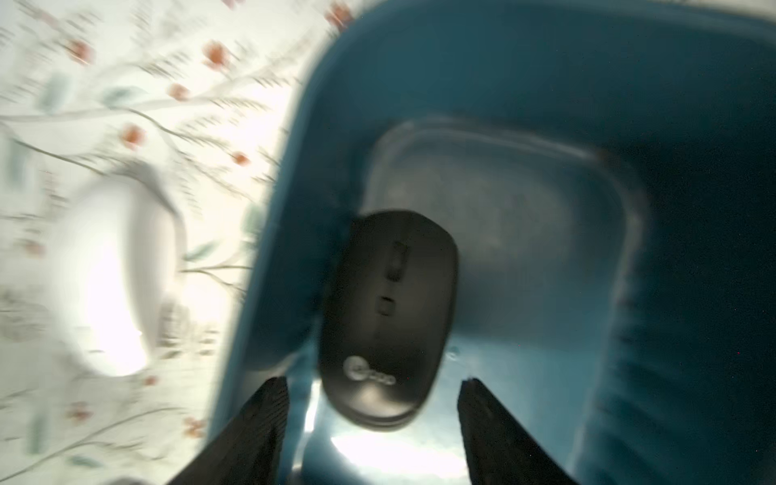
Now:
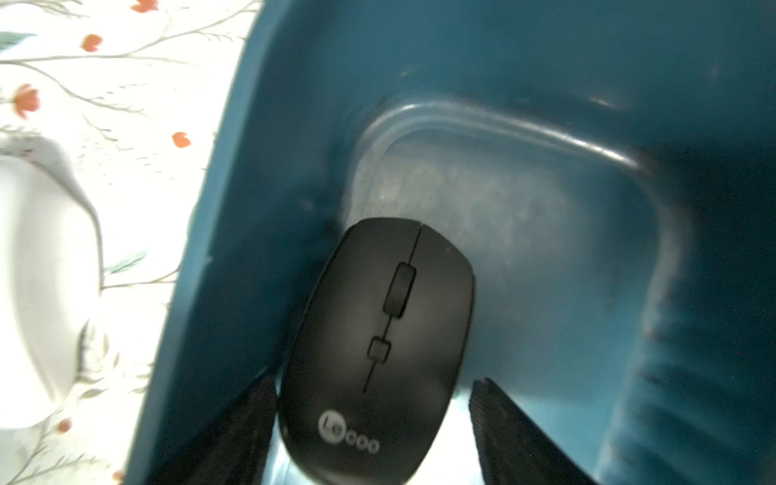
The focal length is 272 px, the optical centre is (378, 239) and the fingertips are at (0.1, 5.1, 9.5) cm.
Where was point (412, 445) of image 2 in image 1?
[420, 377]
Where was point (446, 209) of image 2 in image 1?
[443, 202]
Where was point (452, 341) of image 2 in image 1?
[442, 298]
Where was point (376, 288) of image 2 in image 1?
[381, 262]
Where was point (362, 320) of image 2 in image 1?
[372, 286]
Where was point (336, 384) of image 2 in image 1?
[355, 335]
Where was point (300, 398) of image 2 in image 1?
[330, 348]
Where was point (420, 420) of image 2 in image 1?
[424, 357]
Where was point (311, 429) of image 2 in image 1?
[339, 372]
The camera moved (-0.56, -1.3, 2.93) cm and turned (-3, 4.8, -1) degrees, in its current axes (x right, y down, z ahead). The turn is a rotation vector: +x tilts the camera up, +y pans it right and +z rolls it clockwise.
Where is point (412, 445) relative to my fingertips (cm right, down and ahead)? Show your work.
Match in image 1: (420, 377)
Lens distortion: small
Without the rotation = (420, 377) rotated by (3, -4.8, 1) degrees = (394, 359)
Shift in y = 359 − 445 = -86 px
Pixels from centre = 359 − 239 = 120 px
Depth = (focal length × move down − pixels from centre × move ahead) ÷ shift = (272 × (-1.3) − 120 × 2.93) ÷ (-86) = (-353.6 − 351.6) ÷ (-86) = -705.2 ÷ (-86) = 8.2 cm
Right of the camera ≈ 1.0 cm
Down from the camera ≈ 5.8 cm
From the fingertips = (right, down, depth) − fingertips = (1.0, 5.8, 8.2) − (0.1, 5.1, 9.5) = (0.9, 0.7, -1.3) cm
Between the fingers? yes
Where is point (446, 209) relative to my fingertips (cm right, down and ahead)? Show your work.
Match in image 1: (443, 202)
Lens distortion: small
Without the rotation = (443, 202) rotated by (3, -4.8, 1) degrees = (421, 189)
Shift in x = 421 − 446 = -25 px
Pixels from centre = 421 − 378 = 43 px
Depth = (focal length × move right − pixels from centre × move ahead) ÷ shift = (272 × (-0.56) − 43 × 2.93) ÷ (-25) = (-152.32 − 125.99) ÷ (-25) = -278.31 ÷ (-25) = 11.1 cm
Right of the camera = (x − centre x) × depth ÷ focal length = (446 − 378) × 11.1 ÷ 272 = 2.8 cm
Down from the camera = (y − centre y) × depth ÷ focal length = (209 − 239) × 11.1 ÷ 272 = -1.2 cm
From the fingertips = (right, down, depth) − fingertips = (2.8, -1.2, 11.1) − (0.1, 5.1, 9.5) = (2.7, -6.3, 1.6) cm
Between the fingers? no
